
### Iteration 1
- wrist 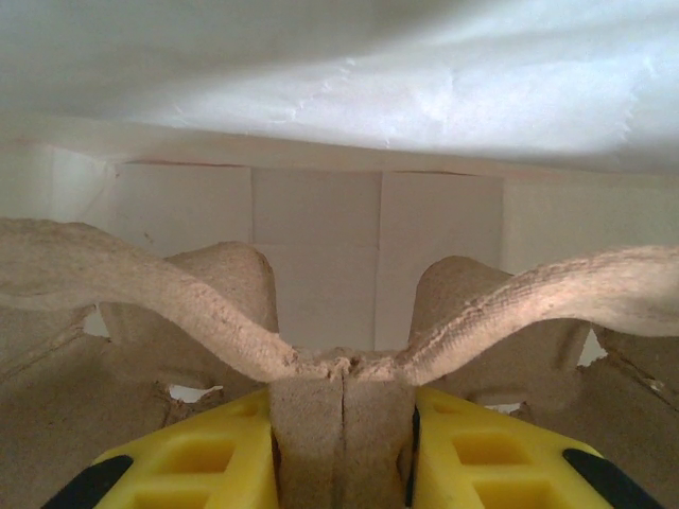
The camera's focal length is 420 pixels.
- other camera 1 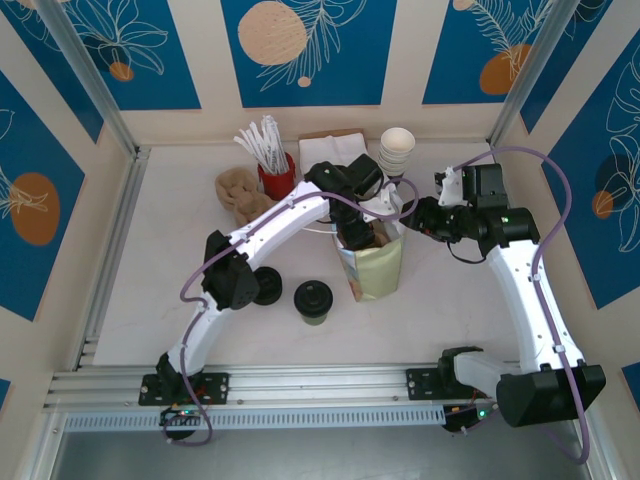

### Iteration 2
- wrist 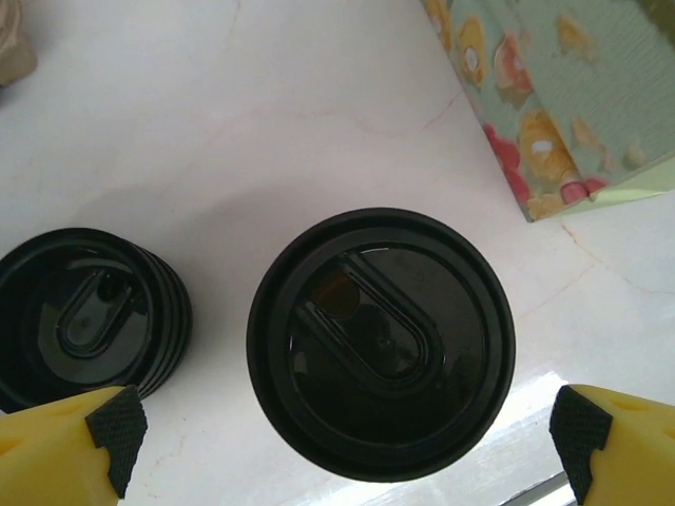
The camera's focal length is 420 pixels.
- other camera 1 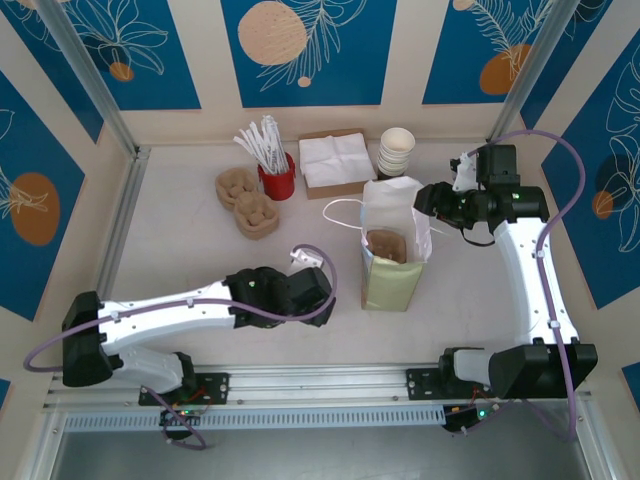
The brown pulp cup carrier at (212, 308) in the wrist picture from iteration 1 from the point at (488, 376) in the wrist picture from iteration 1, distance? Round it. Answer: 7 cm
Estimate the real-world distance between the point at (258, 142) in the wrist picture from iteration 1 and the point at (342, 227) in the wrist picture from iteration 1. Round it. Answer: 7 cm
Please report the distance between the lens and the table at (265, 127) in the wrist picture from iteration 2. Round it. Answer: 26 cm
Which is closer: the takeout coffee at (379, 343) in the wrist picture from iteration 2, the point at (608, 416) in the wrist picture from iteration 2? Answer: the point at (608, 416) in the wrist picture from iteration 2
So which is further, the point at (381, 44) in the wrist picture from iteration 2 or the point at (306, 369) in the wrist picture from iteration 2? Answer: the point at (381, 44) in the wrist picture from iteration 2
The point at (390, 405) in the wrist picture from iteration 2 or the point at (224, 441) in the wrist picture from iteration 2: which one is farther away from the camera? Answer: the point at (224, 441) in the wrist picture from iteration 2
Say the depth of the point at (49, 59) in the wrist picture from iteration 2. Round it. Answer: 27 cm
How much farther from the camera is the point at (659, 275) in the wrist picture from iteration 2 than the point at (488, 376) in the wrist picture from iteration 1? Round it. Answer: 14 cm
